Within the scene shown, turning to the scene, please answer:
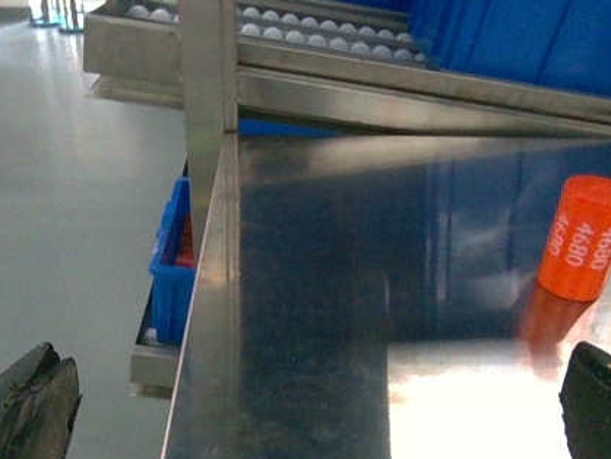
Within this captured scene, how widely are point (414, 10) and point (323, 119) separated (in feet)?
1.355

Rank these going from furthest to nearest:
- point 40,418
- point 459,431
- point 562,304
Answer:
point 562,304 > point 459,431 > point 40,418

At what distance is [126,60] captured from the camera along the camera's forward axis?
72.3 centimetres

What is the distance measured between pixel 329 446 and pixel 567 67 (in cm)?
70.1

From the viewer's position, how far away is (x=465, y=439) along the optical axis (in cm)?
32.7

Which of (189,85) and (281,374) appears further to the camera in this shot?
(189,85)

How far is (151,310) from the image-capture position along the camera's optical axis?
1.065 metres

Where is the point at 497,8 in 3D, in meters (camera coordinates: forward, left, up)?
(0.783, -0.249, 0.290)

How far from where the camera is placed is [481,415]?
0.344 meters

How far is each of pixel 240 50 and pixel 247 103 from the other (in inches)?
2.85

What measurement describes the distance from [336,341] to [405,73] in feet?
1.558

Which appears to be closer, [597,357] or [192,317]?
[597,357]

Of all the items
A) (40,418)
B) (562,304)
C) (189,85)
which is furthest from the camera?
(189,85)

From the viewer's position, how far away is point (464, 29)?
79.9 centimetres

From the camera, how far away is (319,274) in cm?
46.8

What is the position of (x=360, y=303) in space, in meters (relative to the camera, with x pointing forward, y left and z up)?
(0.436, -0.039, -0.054)

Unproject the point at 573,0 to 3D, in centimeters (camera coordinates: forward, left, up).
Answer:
(77.7, -34.3, 29.5)

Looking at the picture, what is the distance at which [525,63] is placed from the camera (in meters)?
0.822

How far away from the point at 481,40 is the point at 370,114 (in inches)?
7.67

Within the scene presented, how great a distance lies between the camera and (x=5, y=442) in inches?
2.93

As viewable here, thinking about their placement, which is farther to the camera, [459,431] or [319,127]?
[319,127]

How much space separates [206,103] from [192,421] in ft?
1.548

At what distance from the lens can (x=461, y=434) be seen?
32.9cm
